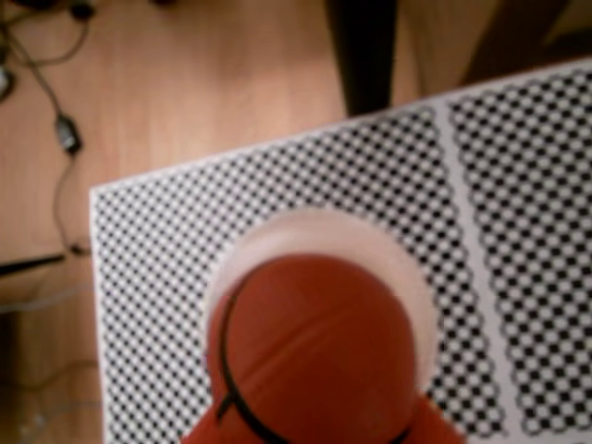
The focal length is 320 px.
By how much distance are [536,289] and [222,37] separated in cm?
98.2

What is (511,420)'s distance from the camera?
19.0 cm

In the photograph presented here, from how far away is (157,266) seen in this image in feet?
0.85

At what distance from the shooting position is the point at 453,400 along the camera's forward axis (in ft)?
0.65

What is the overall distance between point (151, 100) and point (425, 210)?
3.151 feet

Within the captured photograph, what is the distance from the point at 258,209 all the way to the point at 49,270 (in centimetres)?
104.8

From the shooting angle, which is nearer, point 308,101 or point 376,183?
point 376,183

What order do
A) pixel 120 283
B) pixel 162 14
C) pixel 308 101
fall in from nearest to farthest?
pixel 120 283 → pixel 308 101 → pixel 162 14

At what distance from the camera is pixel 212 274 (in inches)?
9.72

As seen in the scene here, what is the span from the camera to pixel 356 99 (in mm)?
220

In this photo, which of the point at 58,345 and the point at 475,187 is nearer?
the point at 475,187

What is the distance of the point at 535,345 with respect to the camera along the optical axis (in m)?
0.19

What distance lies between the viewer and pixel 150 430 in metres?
0.24

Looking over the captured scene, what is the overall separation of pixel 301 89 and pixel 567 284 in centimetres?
76.6

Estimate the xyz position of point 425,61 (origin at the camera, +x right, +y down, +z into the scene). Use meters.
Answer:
(0.265, -0.335, 0.653)

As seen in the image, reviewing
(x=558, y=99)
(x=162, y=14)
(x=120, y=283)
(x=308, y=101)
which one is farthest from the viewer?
(x=162, y=14)

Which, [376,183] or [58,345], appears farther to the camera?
[58,345]

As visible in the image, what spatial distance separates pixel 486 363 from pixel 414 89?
692 millimetres

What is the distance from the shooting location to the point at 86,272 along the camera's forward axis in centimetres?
95.0

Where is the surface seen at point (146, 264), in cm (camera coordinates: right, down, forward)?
(-11.9, 3.0, 26.1)

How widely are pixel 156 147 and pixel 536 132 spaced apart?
920 millimetres

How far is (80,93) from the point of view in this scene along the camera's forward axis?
102.2cm

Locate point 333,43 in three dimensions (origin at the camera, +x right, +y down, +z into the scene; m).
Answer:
(0.022, -0.103, 0.180)
